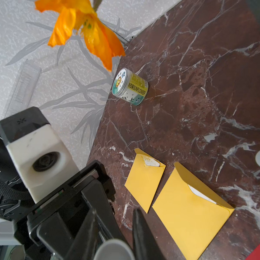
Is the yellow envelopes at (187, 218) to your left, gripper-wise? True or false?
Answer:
False
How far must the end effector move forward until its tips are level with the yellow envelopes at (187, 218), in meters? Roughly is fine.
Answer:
0.10 meters
